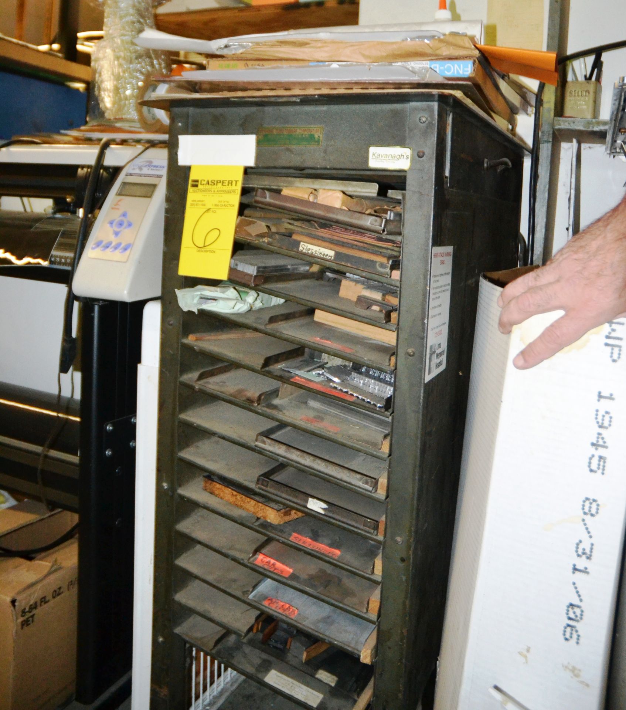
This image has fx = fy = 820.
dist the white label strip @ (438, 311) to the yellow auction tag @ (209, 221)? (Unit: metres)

0.4 m

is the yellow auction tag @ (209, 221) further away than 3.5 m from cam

no

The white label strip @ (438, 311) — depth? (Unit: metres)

1.3 m

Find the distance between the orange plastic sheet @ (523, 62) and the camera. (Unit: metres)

1.3 m

